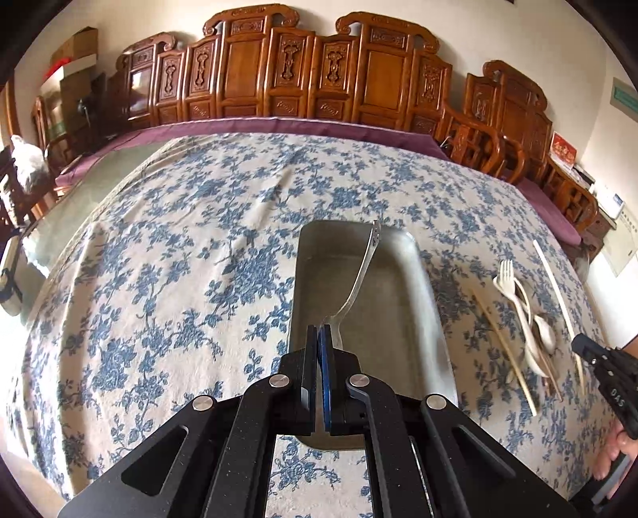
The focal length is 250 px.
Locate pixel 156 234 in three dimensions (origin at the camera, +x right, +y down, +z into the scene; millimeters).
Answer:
(-232, -52, 292)

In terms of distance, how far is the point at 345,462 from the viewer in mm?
151

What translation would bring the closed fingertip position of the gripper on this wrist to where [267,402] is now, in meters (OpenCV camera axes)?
(-0.016, 0.006, -0.063)

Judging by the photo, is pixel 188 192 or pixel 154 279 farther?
pixel 188 192

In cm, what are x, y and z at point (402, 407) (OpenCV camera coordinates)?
(2.9, 4.6, 7.1)

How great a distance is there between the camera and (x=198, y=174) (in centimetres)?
40.2

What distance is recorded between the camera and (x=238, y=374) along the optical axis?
193 mm

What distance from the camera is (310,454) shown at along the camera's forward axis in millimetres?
155

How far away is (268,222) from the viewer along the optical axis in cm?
32.2

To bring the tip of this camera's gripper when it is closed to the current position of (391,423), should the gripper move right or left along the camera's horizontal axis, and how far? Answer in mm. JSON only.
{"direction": "right", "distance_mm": 21}

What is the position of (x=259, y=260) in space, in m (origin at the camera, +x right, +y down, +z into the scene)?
(-0.068, -0.012, 0.278)

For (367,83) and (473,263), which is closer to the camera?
(473,263)

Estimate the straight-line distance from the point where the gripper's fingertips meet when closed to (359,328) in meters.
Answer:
0.111

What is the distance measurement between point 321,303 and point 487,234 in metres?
0.337

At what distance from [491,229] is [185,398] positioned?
1.727 ft

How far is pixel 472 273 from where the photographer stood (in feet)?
0.972

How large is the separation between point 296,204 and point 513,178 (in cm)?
81.6

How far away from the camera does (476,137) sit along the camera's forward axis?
2.226 ft

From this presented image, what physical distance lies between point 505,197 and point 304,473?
0.711 metres

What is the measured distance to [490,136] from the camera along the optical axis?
1.957 ft

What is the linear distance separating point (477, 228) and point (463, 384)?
0.966 feet

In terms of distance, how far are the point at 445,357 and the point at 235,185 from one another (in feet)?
1.263

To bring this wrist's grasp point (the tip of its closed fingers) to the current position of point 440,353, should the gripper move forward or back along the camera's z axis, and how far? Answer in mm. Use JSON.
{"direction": "forward", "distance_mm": 41}

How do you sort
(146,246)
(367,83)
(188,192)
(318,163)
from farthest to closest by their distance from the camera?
(367,83), (318,163), (188,192), (146,246)

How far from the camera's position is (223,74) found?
2.921 feet

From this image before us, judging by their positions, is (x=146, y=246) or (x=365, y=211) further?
(x=365, y=211)

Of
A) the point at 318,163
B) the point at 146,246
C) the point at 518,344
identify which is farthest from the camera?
the point at 318,163
